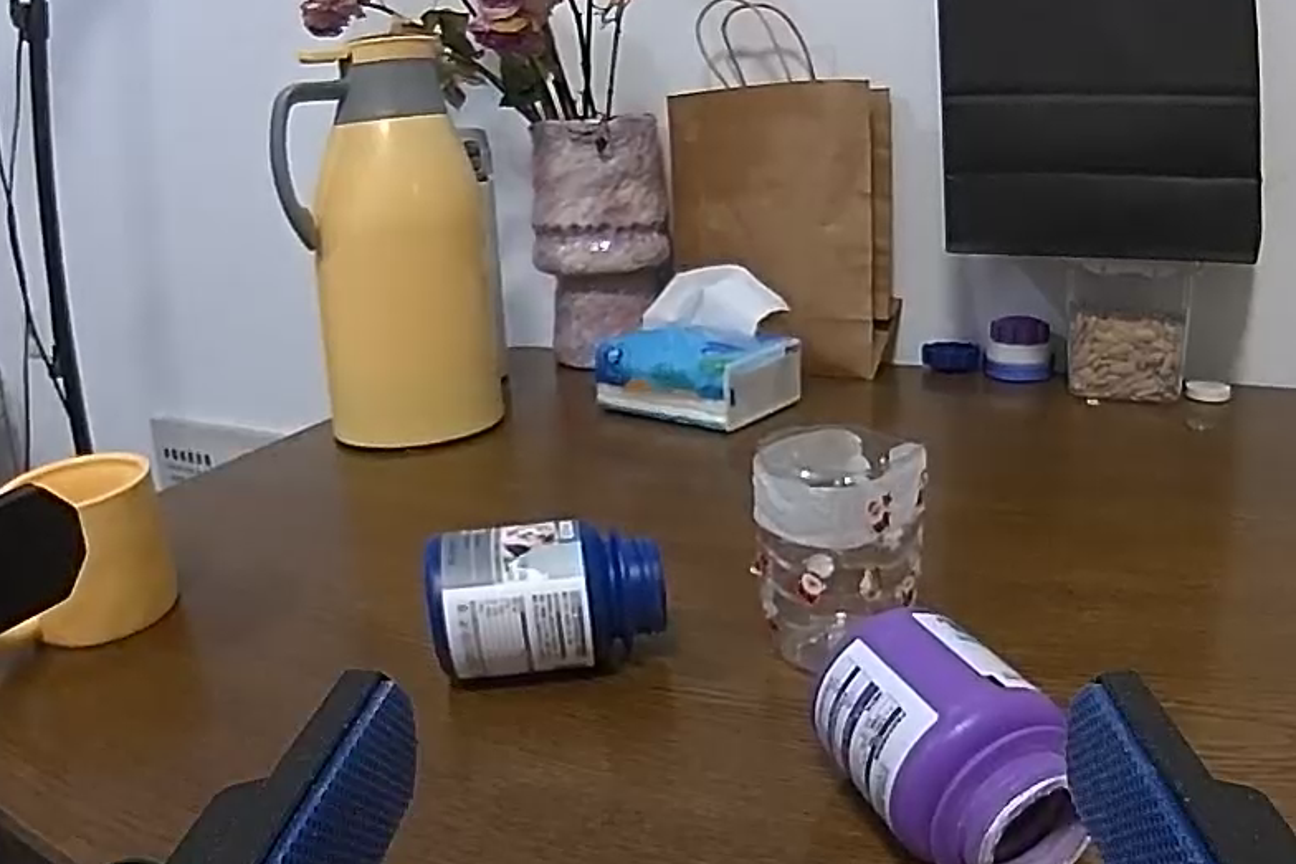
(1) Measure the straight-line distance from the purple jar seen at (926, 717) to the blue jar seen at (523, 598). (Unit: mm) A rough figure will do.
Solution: 178
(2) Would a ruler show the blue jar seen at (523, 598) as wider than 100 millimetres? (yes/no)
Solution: no
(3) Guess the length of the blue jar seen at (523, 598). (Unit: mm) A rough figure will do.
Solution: 97
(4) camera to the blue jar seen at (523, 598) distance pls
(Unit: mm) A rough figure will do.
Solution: 392
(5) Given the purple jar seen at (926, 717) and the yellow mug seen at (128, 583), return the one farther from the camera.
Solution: yellow mug
